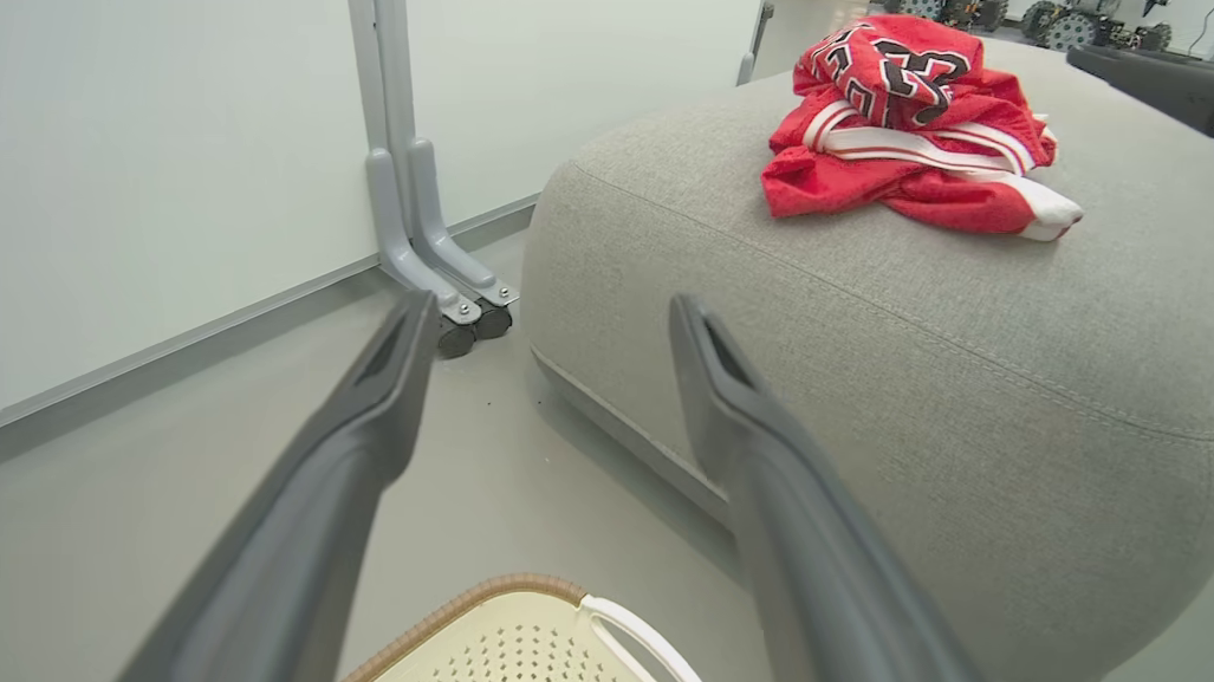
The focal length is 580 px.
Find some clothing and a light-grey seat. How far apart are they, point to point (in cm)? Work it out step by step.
Clothing: pixel (911, 131), depth ≈ 42.0 cm
Light-grey seat: pixel (1012, 374), depth ≈ 33.6 cm
Offset across the image ≈ 16.5 cm
Depth offset = 42.0 - 33.6 = 8.4 cm
Straight-line distance = √(offset across the image² + depth offset²) = √(16.5² + 8.4²) = 18.5 cm
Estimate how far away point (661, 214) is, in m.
0.48
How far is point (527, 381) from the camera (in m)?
0.76
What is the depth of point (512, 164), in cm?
98.1
